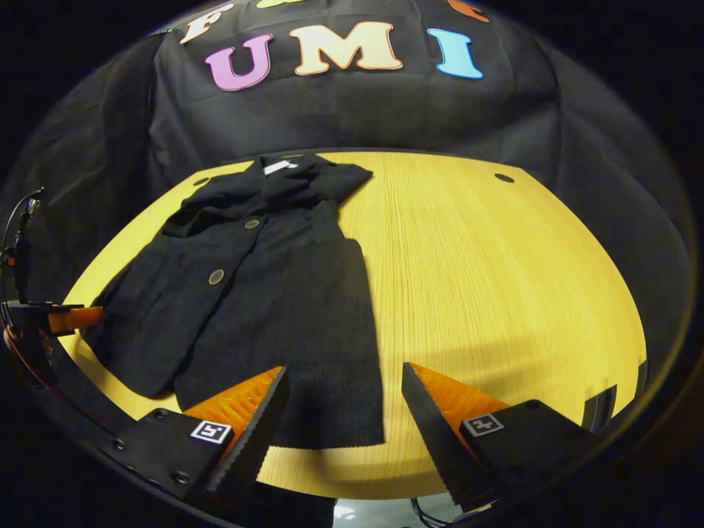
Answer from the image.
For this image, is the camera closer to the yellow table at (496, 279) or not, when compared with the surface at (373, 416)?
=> No
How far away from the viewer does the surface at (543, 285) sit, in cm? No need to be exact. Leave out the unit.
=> 23
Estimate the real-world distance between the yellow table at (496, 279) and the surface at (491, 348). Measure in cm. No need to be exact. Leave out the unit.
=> 10
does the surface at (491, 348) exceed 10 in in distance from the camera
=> No
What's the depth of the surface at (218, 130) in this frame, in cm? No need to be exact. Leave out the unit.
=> 73
